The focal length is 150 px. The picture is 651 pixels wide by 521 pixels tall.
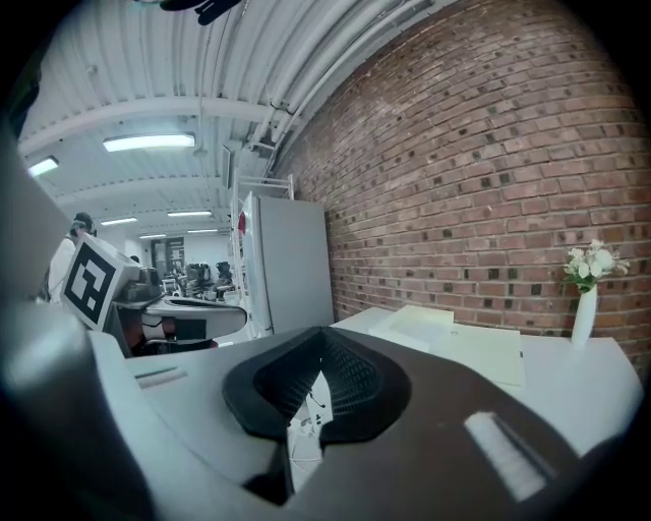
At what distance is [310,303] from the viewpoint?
106.5 cm

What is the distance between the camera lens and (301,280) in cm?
103.1

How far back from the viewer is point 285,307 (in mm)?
950

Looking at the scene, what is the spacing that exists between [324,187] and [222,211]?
3704mm

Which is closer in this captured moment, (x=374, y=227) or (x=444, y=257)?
(x=444, y=257)

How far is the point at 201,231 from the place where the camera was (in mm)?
3434

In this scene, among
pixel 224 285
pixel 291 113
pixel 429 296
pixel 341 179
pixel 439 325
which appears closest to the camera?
pixel 439 325

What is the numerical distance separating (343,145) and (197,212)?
402.8cm

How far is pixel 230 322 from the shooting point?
13.9 centimetres

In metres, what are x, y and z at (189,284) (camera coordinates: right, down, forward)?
(-3.553, 0.795, 3.256)

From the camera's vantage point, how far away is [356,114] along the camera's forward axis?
0.871m

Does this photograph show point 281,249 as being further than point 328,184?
No

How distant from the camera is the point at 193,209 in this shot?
343.8cm

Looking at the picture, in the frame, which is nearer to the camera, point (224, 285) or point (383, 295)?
point (383, 295)

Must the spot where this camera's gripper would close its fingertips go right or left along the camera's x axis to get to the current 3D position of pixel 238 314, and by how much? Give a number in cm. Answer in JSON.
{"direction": "left", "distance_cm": 8.6}

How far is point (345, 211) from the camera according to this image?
3.565ft

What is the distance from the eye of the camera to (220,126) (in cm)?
147.0

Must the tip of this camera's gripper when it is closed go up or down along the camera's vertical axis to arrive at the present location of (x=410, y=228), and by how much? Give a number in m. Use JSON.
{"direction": "up", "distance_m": 0.183}

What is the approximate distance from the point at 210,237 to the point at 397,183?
4.431 meters

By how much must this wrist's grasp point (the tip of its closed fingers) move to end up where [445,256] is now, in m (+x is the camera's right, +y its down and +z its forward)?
(0.543, -0.042, 0.474)

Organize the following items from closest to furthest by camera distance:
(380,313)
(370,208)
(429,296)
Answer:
(429,296)
(380,313)
(370,208)

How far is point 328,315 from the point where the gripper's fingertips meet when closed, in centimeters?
113.7

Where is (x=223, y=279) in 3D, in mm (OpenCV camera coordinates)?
(-2529, 625, 3421)

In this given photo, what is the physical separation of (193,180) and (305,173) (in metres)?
2.793

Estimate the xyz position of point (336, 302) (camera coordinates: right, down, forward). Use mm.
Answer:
(100, 410, 1266)

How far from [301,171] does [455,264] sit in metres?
1.626

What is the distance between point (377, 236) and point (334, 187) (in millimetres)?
562
